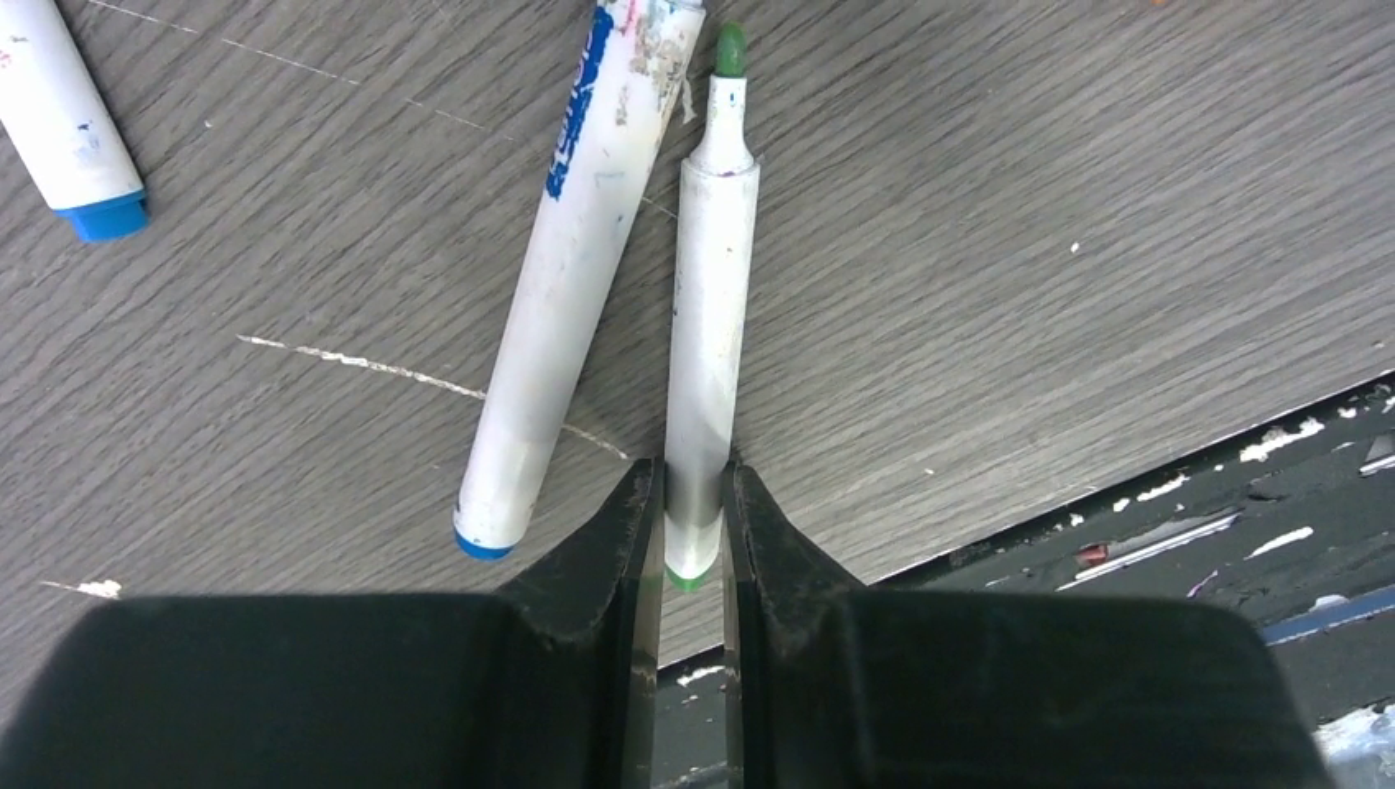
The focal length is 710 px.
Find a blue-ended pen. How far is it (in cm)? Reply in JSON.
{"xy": [642, 40], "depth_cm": 9.6}
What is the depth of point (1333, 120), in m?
0.11
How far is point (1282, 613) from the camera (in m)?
0.17
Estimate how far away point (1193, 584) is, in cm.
16.6
